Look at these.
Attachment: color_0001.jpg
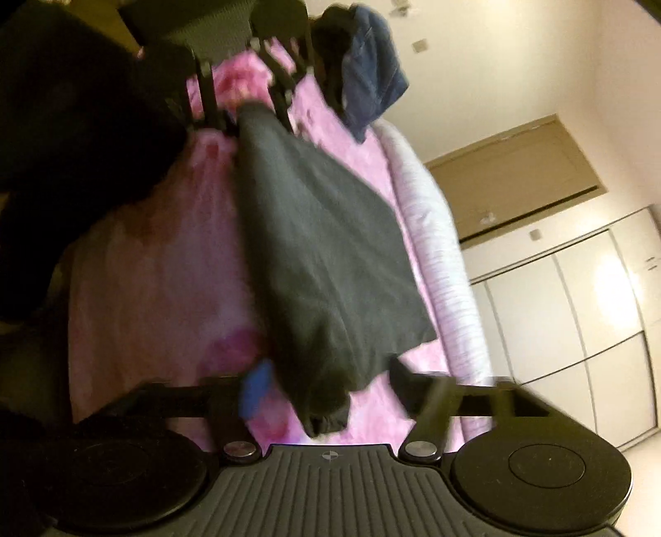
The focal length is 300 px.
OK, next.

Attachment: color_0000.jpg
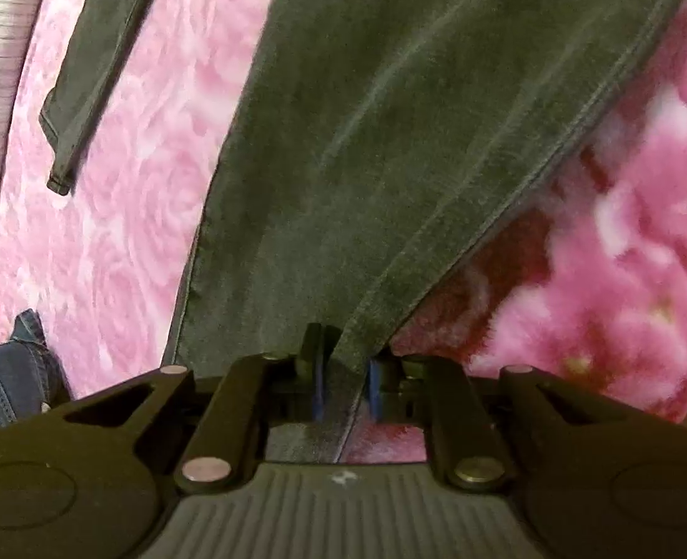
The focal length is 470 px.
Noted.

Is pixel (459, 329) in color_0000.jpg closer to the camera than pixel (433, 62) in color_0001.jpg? yes
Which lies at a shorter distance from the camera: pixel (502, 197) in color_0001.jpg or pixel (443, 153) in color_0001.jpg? pixel (502, 197) in color_0001.jpg
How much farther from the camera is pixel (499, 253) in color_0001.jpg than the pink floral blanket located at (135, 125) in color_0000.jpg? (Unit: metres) 2.02 meters
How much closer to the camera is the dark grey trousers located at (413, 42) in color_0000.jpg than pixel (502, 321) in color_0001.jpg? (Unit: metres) 2.05 meters
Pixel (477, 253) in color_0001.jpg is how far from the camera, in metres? 2.39 meters
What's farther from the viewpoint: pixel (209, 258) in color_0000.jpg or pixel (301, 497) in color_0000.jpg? pixel (209, 258) in color_0000.jpg
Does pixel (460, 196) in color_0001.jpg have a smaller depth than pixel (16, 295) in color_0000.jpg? no
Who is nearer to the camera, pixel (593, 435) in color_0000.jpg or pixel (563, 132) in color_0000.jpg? pixel (593, 435) in color_0000.jpg
